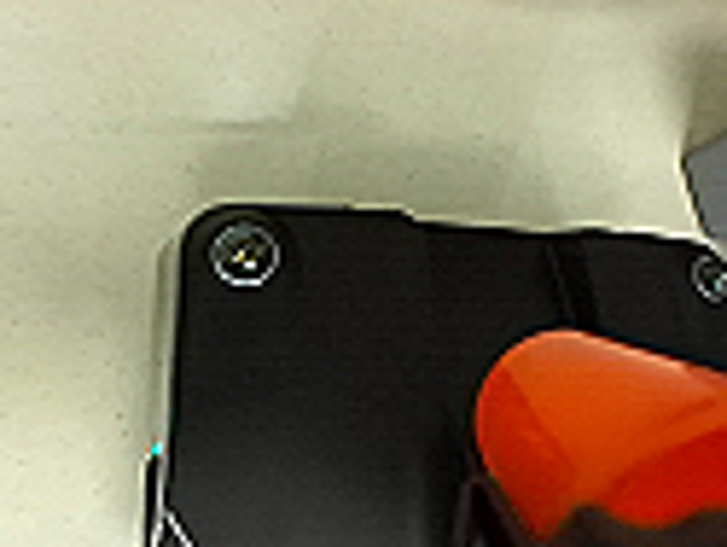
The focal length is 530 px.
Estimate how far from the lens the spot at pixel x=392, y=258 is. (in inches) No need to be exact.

The spot at pixel x=392, y=258 sits about 20 inches away.

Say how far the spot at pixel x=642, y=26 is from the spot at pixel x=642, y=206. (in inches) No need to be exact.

They're about 17 inches apart.

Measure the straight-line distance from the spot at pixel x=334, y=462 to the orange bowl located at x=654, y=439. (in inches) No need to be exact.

Somewhere around 14 inches.

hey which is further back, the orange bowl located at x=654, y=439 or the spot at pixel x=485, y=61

The spot at pixel x=485, y=61, by depth.

